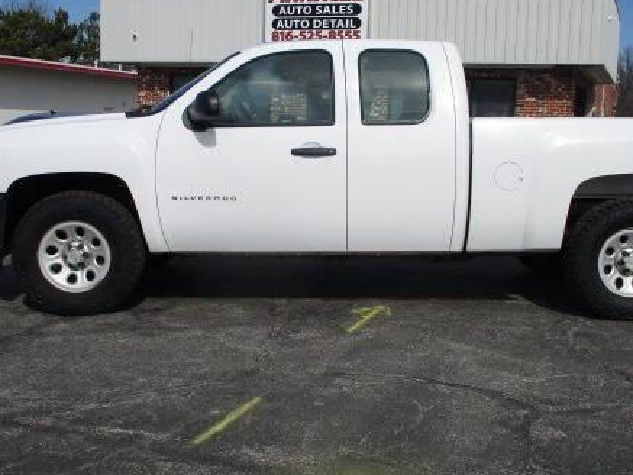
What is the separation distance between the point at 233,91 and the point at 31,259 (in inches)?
73.5

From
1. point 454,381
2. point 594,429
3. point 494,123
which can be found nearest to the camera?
point 594,429

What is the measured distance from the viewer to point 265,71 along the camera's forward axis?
18.1 feet

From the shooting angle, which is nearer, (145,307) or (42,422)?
(42,422)

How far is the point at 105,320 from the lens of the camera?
18.5 feet

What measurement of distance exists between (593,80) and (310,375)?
759 inches

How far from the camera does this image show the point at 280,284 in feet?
22.4

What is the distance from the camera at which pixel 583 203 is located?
5719 mm

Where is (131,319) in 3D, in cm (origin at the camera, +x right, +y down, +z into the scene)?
(-133, 59, 569)

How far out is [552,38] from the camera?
16.8 metres

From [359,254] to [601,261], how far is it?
5.74 ft

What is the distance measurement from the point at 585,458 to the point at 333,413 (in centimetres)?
121

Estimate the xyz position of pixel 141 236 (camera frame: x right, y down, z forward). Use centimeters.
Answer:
(-125, -1, 566)

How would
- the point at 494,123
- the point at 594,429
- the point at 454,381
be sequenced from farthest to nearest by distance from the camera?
the point at 494,123
the point at 454,381
the point at 594,429

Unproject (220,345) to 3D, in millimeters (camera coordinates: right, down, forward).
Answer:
(-610, 691, 5052)

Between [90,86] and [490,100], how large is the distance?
22258 millimetres

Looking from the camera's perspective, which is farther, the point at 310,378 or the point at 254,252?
the point at 254,252

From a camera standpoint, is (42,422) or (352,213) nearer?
(42,422)

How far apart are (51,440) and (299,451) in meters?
1.13

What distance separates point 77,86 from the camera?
3434 centimetres

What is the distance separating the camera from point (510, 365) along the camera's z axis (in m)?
4.66

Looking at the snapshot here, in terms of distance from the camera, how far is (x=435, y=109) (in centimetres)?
540

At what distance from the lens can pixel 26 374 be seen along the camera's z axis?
452cm
